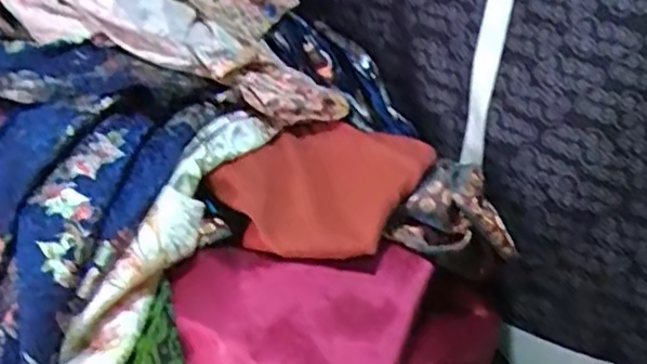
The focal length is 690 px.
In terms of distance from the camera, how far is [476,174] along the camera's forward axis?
0.772 m

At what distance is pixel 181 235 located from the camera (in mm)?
600

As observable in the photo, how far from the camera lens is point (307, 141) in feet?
2.569

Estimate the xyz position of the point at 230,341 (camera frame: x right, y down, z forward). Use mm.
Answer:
(-77, 133, 577)

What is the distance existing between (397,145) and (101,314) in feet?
1.196

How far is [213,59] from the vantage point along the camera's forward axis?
2.349 feet

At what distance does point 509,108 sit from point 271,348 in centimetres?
43.0

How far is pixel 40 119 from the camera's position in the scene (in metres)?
0.631

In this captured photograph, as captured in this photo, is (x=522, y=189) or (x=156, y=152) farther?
(x=522, y=189)

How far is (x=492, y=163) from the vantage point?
0.868m

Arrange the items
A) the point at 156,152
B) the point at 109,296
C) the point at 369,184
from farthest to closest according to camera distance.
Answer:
the point at 369,184 → the point at 156,152 → the point at 109,296

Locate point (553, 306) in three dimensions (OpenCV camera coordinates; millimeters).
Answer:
(283, 152, 853)

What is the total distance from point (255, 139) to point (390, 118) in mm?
300

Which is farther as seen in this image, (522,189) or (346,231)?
(522,189)

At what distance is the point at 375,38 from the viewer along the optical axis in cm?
104.2

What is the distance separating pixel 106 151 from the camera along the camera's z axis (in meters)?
0.613

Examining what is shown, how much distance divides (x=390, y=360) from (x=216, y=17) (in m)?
0.467

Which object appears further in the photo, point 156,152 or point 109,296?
point 156,152

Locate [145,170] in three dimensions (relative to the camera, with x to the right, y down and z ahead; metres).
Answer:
(-0.160, -0.010, 0.623)

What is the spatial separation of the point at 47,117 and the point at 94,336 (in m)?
0.208

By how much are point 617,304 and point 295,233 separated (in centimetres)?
40.3

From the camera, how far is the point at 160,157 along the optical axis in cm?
64.5

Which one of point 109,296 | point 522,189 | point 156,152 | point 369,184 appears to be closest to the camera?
point 109,296
